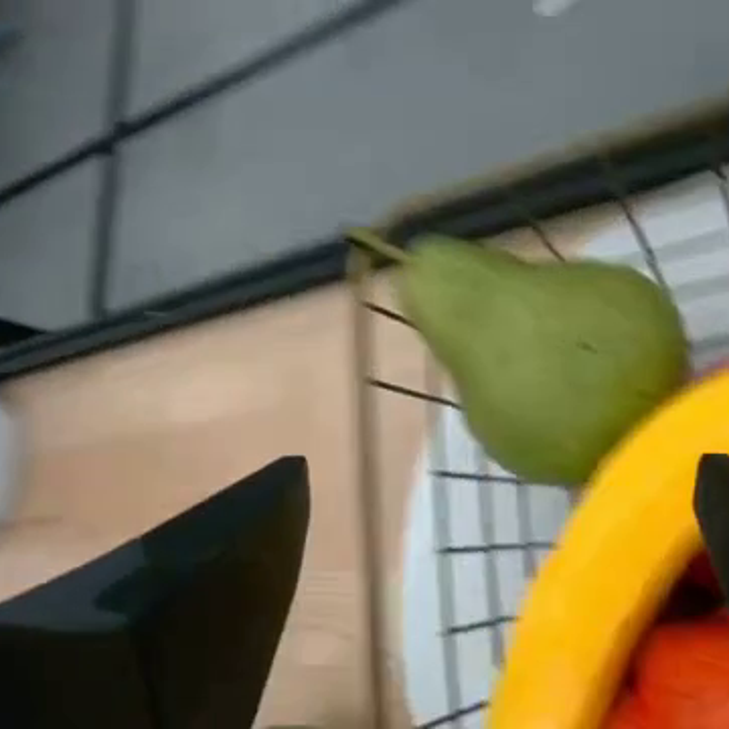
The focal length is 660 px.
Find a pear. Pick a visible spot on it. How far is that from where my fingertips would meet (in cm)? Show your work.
Where the fingertips would meet: at (501, 480), depth ≈ 10.9 cm
Pear: at (553, 337), depth ≈ 18.3 cm
Forward = object depth - fingertip depth = 18.3 - 10.9 = 7.4 cm
Right of the fingertips ≈ 2.2 cm
Down from the fingertips ≈ -2.7 cm
Total distance = √(forward² + right² + down²) = √(7.4² + 2.2² + (-2.7)²) = 8.2 cm
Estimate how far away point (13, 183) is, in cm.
231.3
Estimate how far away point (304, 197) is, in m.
1.586
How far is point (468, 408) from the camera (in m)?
0.205
